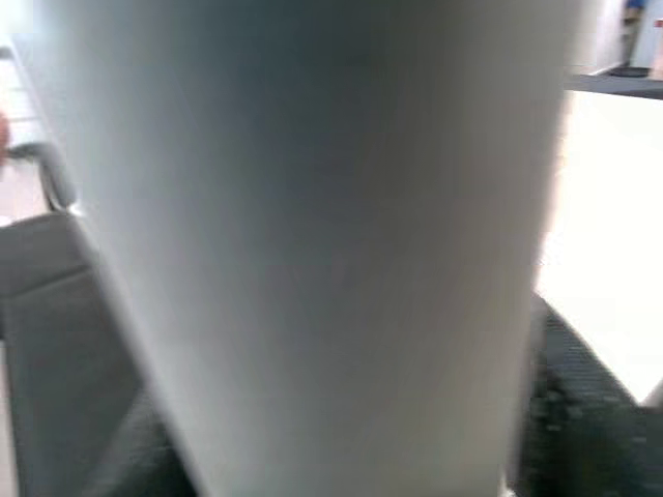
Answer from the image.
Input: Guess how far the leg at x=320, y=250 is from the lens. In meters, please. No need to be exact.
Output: 0.05 meters.
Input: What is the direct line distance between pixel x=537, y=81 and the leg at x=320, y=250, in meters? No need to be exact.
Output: 0.03 meters.
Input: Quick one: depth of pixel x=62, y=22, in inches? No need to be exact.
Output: 2 inches.
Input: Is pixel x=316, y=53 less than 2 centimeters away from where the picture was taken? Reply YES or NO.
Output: NO.
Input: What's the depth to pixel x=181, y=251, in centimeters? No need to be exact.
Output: 5 centimeters.
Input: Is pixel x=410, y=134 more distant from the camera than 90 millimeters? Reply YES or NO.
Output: NO.
